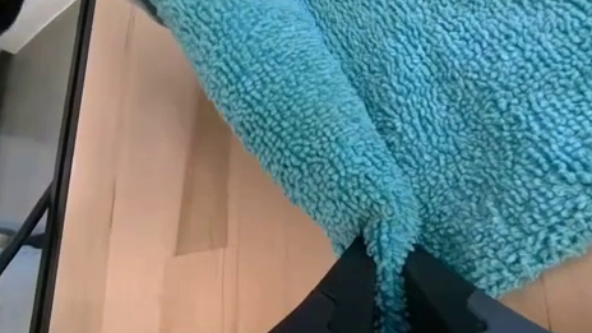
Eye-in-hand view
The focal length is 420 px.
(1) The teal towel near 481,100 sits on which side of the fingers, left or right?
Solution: right
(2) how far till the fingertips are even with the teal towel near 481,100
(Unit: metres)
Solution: about 0.024 m
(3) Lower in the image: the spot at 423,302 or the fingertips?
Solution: the spot at 423,302
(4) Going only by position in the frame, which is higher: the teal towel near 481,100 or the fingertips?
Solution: the teal towel near 481,100
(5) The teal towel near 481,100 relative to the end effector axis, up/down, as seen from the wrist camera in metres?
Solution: up: 0.037 m
